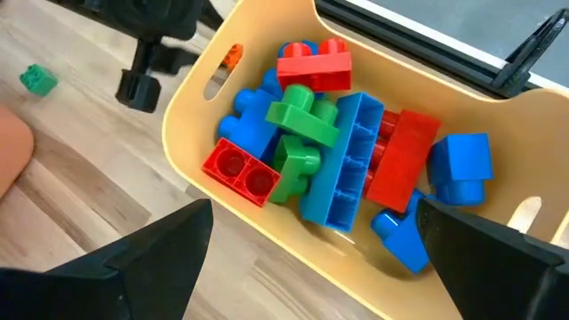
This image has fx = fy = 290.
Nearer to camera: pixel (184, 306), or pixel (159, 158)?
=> Of pixel (184, 306) and pixel (159, 158), the camera is closer to pixel (184, 306).
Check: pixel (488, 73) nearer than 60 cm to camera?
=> Yes.
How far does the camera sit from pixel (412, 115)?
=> In camera coordinates, pixel (412, 115) has a depth of 28.2 cm.
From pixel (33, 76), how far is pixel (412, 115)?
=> In the real scene, pixel (33, 76) and pixel (412, 115) are separated by 49.4 cm, point to point.
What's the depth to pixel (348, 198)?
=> The camera's distance to pixel (348, 198) comes out to 26.4 cm.
